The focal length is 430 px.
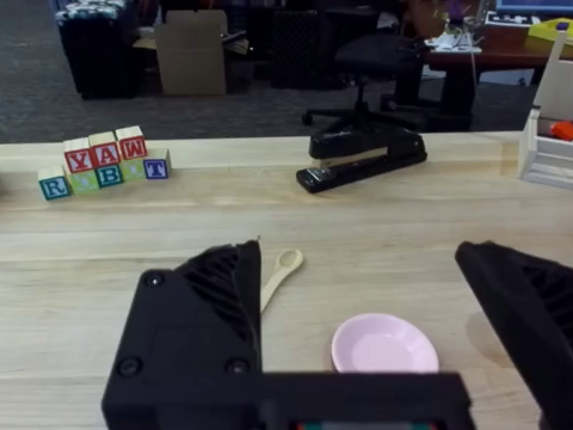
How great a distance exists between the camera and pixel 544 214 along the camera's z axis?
0.507 m

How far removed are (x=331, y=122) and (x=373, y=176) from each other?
90.98 inches

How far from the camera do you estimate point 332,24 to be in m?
2.043

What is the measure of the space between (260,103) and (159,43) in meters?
0.801

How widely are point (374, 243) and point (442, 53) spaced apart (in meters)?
1.109

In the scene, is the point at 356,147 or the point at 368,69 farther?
the point at 368,69

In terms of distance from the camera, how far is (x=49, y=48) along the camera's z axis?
165.14 inches

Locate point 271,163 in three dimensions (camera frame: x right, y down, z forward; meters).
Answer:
(-0.021, -0.071, 0.596)

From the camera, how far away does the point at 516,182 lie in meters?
0.562

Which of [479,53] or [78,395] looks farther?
[479,53]

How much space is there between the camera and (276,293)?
402 millimetres

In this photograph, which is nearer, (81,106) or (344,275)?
(344,275)

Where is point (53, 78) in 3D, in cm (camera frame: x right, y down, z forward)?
(-192.7, -112.9, 349.7)

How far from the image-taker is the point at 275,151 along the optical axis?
626 mm

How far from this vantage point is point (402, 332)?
0.356 meters

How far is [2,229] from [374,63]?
192.8 cm

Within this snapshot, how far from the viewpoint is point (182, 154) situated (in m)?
0.614

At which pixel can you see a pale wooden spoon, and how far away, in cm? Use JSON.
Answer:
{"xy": [281, 277], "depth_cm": 41.4}

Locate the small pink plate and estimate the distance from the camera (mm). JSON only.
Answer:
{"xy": [384, 348], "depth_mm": 347}
